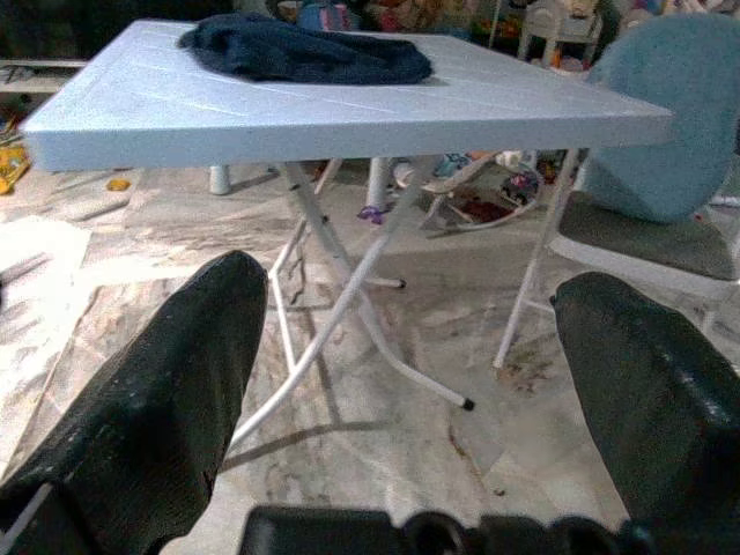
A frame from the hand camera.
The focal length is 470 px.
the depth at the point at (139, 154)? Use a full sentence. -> The point at (139, 154) sits 46.5cm from the camera.
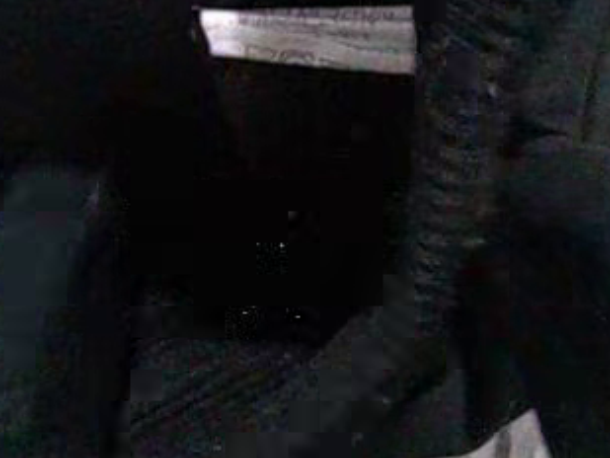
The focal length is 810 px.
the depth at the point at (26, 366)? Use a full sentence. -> The point at (26, 366) sits 6.2cm from the camera.
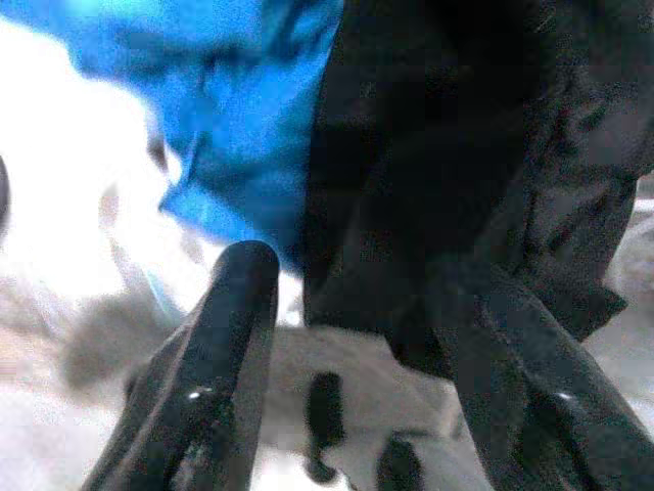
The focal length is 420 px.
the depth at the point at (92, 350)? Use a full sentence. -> The point at (92, 350) sits 63.6cm from the camera.
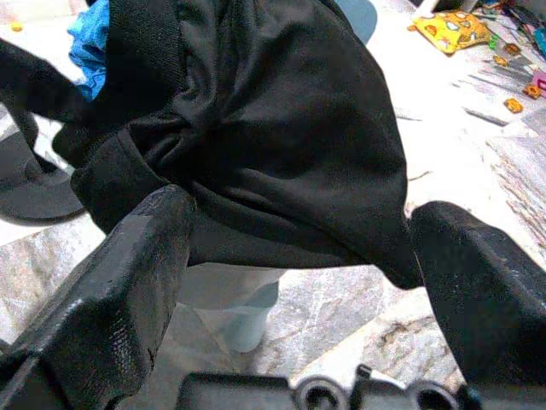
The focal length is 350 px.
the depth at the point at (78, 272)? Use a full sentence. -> The point at (78, 272) sits 6.7cm from the camera.
